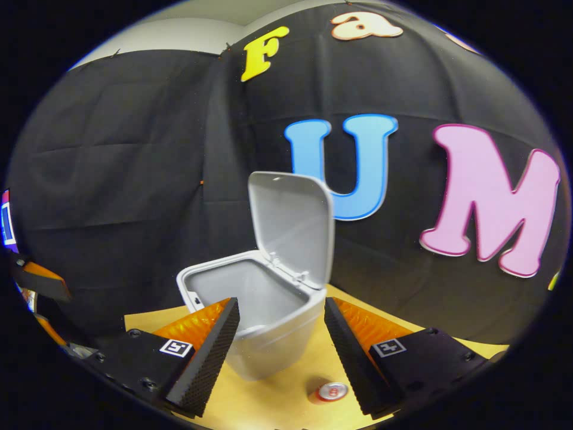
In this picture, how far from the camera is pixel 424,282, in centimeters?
Roughly 35.7 centimeters from the viewpoint.

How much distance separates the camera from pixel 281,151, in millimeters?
Estimated at 688 millimeters.

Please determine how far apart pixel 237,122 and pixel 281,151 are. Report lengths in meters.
Close to 0.414 meters.

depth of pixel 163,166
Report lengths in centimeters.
It's about 72.6 centimeters away.

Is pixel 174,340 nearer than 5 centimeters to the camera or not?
No.

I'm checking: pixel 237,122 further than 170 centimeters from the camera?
No.

